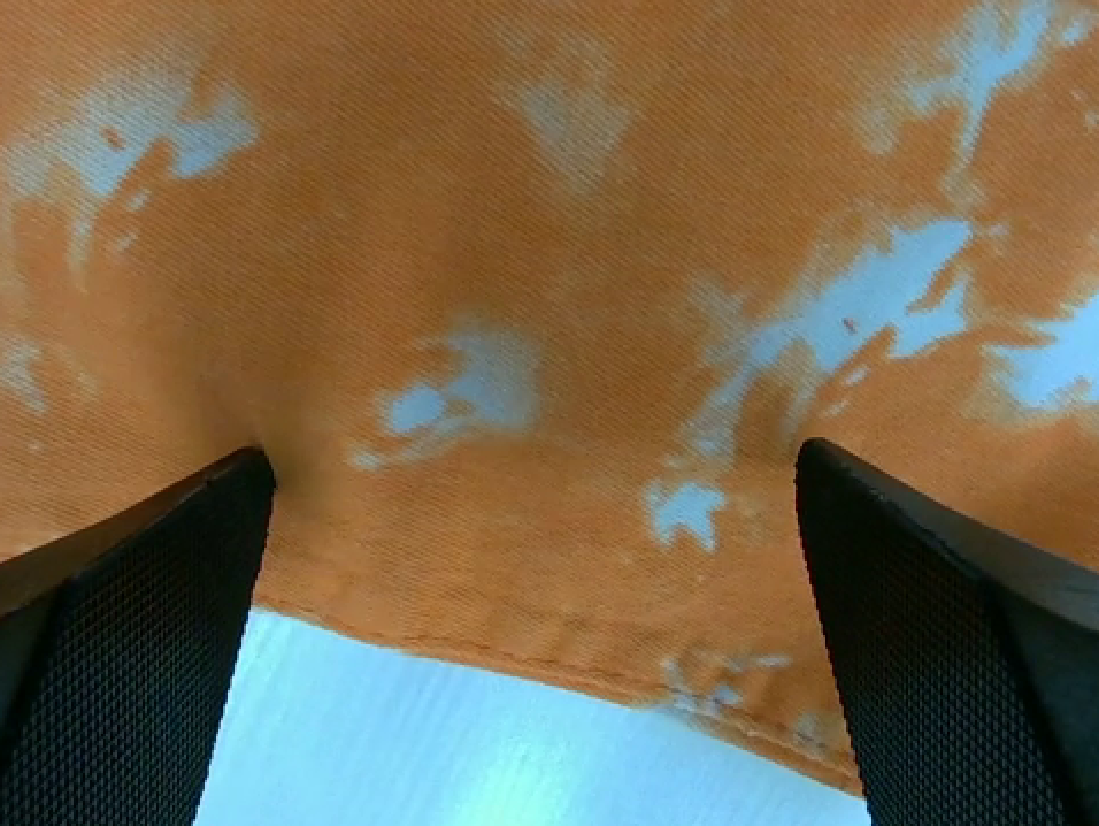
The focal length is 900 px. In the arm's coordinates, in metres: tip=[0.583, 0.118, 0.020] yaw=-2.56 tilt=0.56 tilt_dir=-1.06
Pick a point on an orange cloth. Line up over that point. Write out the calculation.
Orange cloth: at (513, 159)
Going straight down, the gripper lands at: (524, 454)
Error right in the image ≈ -0.001 m
Error up in the image ≈ 0.050 m
Image right, in the arm's axes = (cos(yaw), sin(yaw)) = (cos(-2.56), sin(-2.56)) = (-0.836, -0.549)
Image up, in the arm's axes = (-sin(yaw), cos(yaw)) = (0.549, -0.836)
Move = error right × image right + error up × image up = -0.001 × (-0.836, -0.549) + 0.050 × (0.549, -0.836) = (0.028, -0.041) m
Goal = tip + move = (0.583, 0.118) + (0.028, -0.041) = (0.611, 0.077) m
Length of the move = √(0.028² + (-0.041)²) = 0.050 m
Lined up to begin with (within 0.02 m)? 0.050 ≥ 0.02, so no
